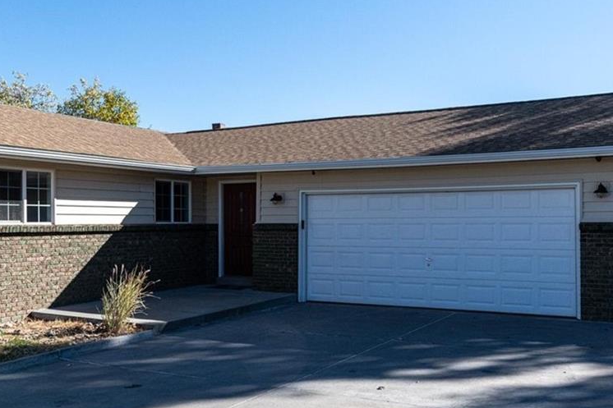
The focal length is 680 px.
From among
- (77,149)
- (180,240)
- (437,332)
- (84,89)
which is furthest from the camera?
(84,89)

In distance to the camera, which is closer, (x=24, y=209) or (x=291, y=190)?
(x=24, y=209)

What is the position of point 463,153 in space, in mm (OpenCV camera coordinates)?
(2732, -885, 12414)

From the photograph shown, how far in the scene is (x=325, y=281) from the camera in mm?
14152

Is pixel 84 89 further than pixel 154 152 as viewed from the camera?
Yes

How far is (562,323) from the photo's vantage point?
38.2 ft

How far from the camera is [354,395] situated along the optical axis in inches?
274

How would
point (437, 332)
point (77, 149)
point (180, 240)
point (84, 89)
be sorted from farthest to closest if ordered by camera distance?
point (84, 89) > point (180, 240) > point (77, 149) > point (437, 332)

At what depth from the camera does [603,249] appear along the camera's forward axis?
11.9m

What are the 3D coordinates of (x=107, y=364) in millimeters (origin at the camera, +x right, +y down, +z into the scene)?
(-2524, 2033, 8412)

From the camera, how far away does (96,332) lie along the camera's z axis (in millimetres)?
10276

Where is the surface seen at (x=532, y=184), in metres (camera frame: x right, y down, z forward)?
(3.91, -0.34, 12.39)

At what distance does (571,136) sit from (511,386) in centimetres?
623

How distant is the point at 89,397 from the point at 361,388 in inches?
112

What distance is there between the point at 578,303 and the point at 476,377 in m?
4.95

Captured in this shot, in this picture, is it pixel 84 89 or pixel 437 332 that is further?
pixel 84 89

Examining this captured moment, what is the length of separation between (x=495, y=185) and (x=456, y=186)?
0.69 meters

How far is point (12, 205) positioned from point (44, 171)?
91 centimetres

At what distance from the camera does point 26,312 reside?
38.5ft

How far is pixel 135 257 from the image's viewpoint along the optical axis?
1430cm

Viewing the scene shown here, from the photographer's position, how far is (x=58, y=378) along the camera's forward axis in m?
7.75

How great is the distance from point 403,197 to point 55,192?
6.66m

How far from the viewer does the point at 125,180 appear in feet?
46.7
